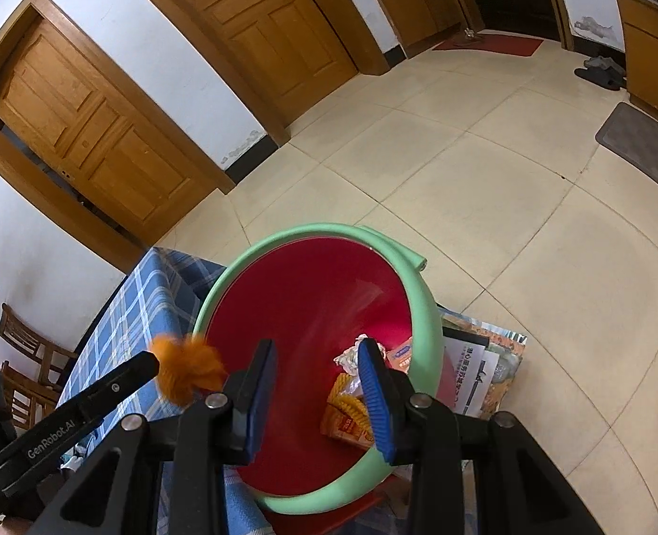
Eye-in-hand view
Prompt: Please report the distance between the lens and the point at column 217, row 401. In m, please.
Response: It's about 0.077 m away.

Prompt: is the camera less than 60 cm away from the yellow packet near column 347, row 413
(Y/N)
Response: Y

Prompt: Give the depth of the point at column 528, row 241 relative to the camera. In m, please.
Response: I'd say 0.659 m.

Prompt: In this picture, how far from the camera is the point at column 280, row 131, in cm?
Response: Close to 165.0 cm.

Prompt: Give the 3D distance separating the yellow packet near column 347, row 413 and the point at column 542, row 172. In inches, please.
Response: About 36.5 in.

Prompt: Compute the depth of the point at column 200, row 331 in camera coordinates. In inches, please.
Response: The depth is 11.1 in.

